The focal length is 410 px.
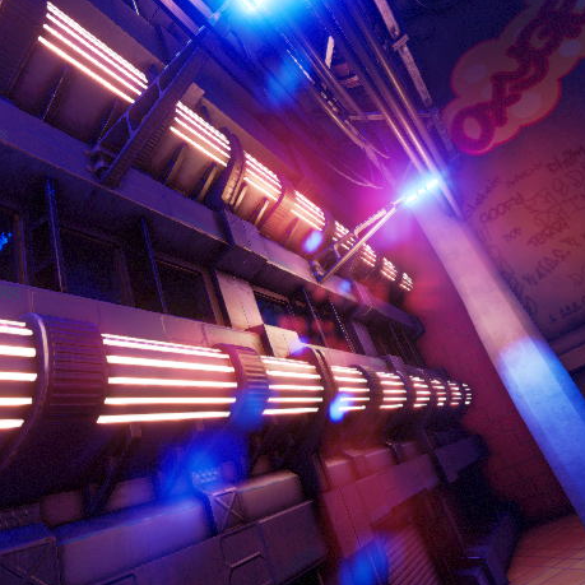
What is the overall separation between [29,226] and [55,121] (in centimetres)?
199

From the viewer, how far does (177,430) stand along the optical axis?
3.79 metres

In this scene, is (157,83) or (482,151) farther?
(482,151)

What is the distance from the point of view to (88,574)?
3.02m

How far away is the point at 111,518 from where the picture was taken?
3.46 metres

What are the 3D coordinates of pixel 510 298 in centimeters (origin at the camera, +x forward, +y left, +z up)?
(932, -523, -17)

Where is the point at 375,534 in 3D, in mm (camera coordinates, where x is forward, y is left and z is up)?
(5951, -1282, -3702)

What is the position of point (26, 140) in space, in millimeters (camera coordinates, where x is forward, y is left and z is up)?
(4595, 2749, 1565)

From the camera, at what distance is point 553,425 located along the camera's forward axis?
23.7 ft

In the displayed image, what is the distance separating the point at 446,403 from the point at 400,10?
48.7 ft

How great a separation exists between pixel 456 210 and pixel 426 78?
7533mm

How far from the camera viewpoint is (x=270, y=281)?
8082mm

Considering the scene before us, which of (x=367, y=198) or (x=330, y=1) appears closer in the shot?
(x=330, y=1)

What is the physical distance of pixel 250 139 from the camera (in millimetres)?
11136

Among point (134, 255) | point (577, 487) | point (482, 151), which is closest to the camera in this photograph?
point (134, 255)

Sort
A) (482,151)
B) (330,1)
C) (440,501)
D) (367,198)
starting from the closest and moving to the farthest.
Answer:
(330,1) → (440,501) → (482,151) → (367,198)

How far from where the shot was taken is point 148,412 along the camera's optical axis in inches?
133

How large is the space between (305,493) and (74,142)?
5252 millimetres

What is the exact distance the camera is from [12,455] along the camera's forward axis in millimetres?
2692

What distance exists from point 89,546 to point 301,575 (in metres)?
2.17

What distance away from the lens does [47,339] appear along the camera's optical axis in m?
2.78

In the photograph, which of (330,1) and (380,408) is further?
(380,408)

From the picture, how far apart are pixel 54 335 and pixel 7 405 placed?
49 centimetres
